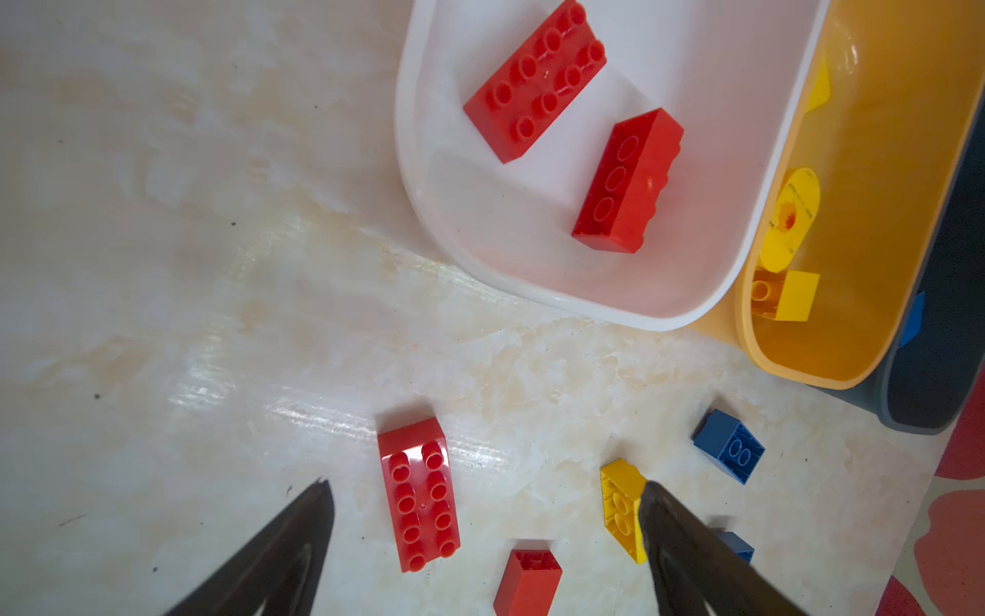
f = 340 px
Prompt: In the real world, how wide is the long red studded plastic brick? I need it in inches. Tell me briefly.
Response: Something like 1.2 inches.

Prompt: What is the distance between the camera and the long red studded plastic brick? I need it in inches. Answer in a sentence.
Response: Its depth is about 6.8 inches.

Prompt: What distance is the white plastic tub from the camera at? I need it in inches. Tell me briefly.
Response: Roughly 3.9 inches.

